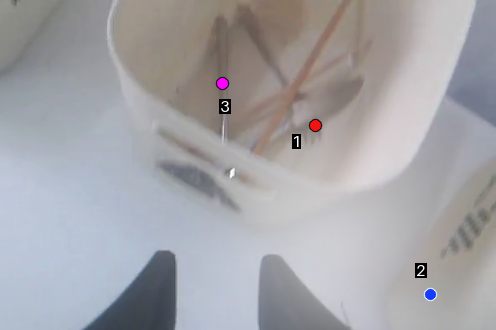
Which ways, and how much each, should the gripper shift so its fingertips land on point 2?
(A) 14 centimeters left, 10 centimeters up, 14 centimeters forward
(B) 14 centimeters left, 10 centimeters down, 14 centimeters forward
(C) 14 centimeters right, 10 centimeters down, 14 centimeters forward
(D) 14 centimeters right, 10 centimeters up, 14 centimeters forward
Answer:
C
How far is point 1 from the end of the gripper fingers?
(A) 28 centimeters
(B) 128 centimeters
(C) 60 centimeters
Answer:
A
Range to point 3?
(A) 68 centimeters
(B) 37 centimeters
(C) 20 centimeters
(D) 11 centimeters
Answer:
B
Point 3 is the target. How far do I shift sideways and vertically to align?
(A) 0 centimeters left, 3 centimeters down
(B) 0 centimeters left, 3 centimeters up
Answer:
B
